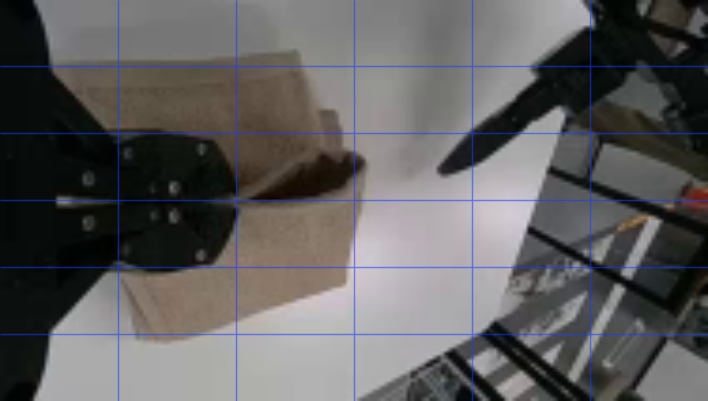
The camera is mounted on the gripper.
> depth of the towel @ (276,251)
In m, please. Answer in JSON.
{"estimate_m": 0.299}
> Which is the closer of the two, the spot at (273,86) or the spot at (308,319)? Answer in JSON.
{"estimate": "spot at (273,86)"}
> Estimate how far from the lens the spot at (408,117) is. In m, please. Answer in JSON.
{"estimate_m": 0.385}
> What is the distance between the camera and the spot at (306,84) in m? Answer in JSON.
{"estimate_m": 0.297}
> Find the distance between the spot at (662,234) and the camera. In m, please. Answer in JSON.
{"estimate_m": 4.622}
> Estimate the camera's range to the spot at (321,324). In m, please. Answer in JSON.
{"estimate_m": 0.446}
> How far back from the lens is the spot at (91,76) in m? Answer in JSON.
{"estimate_m": 0.223}
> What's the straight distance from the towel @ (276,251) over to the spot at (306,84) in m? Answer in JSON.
{"estimate_m": 0.139}
